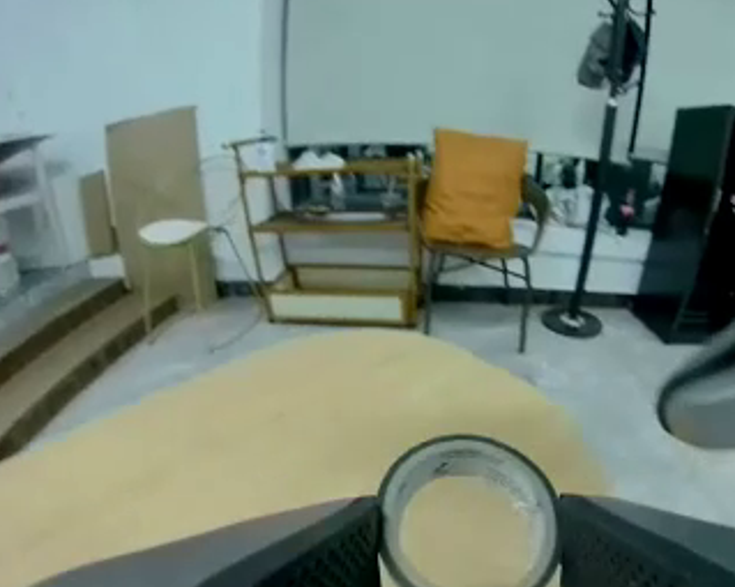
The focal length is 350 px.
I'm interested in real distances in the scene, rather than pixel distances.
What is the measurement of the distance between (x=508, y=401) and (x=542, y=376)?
873 millimetres

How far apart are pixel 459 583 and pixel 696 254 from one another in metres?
1.53

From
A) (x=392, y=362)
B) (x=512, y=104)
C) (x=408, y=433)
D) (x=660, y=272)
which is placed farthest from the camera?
(x=512, y=104)

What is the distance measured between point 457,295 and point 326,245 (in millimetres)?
700

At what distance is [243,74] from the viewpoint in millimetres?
1514

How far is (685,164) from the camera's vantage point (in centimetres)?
105.4

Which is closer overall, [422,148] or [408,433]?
[408,433]

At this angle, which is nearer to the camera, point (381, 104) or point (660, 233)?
point (660, 233)

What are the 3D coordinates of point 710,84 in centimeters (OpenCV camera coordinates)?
(166.6, -119.5, 112.1)

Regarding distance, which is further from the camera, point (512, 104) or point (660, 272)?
point (512, 104)

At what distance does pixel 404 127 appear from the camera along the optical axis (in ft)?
5.36

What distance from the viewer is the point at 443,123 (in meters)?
1.58

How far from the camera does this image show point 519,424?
1.117ft

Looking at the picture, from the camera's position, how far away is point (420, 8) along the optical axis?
140.7cm

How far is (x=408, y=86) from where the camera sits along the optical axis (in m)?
1.56

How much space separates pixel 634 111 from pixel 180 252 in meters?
2.40

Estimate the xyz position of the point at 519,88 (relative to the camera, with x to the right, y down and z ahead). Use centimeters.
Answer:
(65.4, -99.1, 142.7)

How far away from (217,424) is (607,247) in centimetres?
173.9

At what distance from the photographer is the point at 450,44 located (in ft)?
4.71

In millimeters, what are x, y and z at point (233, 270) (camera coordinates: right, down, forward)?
(-712, -127, 1907)

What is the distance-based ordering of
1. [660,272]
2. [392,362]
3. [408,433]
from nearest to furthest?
1. [408,433]
2. [392,362]
3. [660,272]

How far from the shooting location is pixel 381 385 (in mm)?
433

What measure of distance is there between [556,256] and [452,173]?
0.67 m
